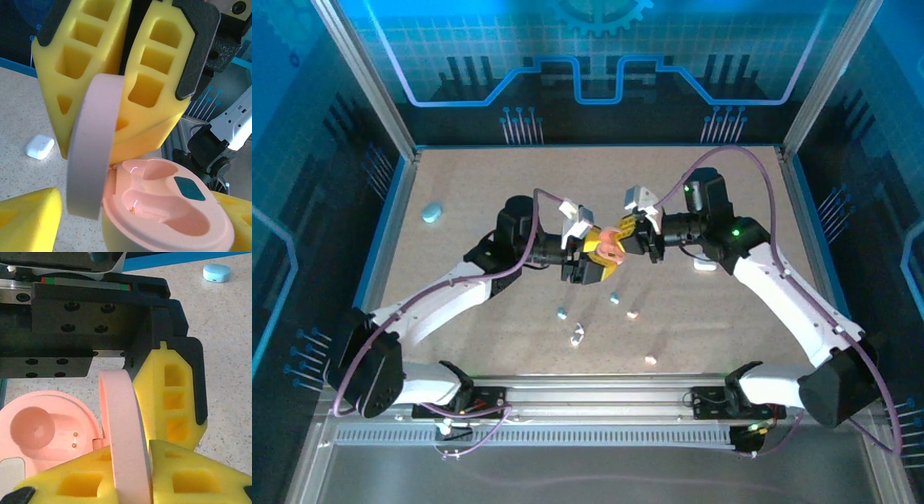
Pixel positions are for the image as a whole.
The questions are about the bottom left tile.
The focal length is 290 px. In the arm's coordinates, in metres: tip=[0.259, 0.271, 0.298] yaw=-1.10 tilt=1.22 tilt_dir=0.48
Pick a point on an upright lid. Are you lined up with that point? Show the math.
Upright lid: at (123, 434)
Going straight down, the gripper lands at: (137, 455)
Offset right in the image ≈ -0.003 m
Offset up in the image ≈ -0.005 m (measured in the arm's xy plane; from this camera angle, the point appears above the landing spot)
Image right, in the arm's axes = (cos(yaw), sin(yaw)) = (cos(-1.10), sin(-1.10)) = (0.454, -0.891)
Image up, in the arm's axes = (-sin(yaw), cos(yaw)) = (0.891, 0.454)
Move = offset right × image right + offset up × image up = -0.003 × (0.454, -0.891) + (-0.005) × (0.891, 0.454) = (-0.006, 0.000) m
Goal = tip + move = (0.259, 0.271) + (-0.006, 0.000) = (0.253, 0.271) m
Length of the move = √((-0.006)² + 0.000²) = 0.006 m
Lined up (within 0.02 m)? 0.006 < 0.02, so yes
